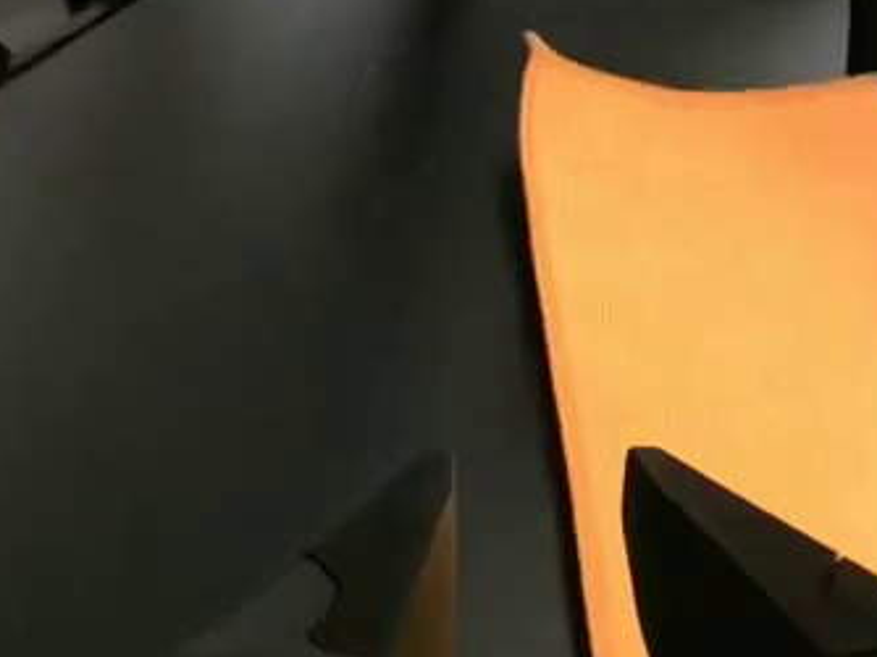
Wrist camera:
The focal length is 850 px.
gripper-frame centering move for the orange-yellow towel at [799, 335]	right 0.085 meters, down 0.027 meters
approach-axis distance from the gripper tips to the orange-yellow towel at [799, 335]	0.126 meters
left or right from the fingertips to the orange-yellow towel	right
